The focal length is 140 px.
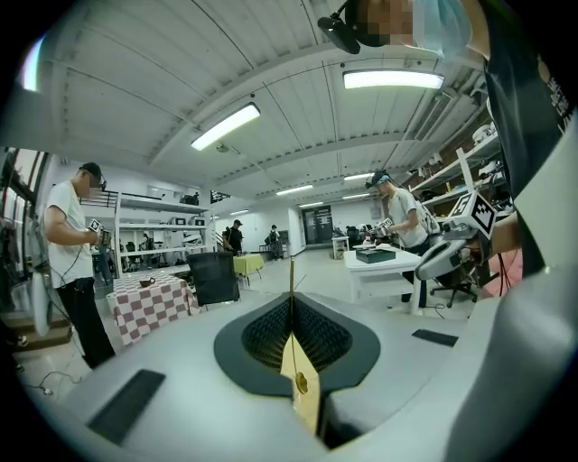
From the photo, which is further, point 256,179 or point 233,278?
point 256,179

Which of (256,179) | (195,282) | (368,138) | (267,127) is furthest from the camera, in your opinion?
(256,179)

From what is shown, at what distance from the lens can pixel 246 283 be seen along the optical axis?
3.224 metres

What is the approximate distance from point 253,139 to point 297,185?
3.033m

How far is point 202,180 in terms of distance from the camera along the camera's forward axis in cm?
335.4

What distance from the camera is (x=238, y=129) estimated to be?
6.612ft

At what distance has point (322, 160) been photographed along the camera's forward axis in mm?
3487

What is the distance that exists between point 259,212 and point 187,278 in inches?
154.20

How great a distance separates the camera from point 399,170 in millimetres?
3879

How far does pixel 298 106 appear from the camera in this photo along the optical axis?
167.1 cm

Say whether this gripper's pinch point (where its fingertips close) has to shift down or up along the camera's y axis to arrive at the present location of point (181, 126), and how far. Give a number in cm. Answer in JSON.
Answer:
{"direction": "up", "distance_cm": 157.9}

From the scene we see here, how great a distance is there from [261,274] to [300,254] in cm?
288.6

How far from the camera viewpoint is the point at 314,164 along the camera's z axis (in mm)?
3717

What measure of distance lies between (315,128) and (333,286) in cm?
314.2

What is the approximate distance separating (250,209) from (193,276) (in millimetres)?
4955

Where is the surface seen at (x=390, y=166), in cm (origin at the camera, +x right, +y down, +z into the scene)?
(347.0, -214.0, 386.9)

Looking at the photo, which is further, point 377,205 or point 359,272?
point 377,205

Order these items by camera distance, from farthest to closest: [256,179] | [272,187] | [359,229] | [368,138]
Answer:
1. [359,229]
2. [272,187]
3. [256,179]
4. [368,138]

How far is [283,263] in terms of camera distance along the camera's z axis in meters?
5.188

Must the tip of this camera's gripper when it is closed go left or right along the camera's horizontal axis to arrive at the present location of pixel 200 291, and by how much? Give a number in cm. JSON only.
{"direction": "left", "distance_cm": 101.1}

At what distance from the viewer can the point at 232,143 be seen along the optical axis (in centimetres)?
234.8

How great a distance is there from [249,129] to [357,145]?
2193 millimetres

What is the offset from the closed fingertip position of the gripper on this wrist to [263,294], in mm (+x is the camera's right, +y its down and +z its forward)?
(-544, 1264, 2392)

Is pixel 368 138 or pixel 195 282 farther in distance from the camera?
pixel 368 138

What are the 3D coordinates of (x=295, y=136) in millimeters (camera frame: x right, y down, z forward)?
(106, -1831, 2428)

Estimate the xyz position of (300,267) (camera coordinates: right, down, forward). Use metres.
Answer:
(0.324, 1.307, 4.380)

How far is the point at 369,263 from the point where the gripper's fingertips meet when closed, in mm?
1090
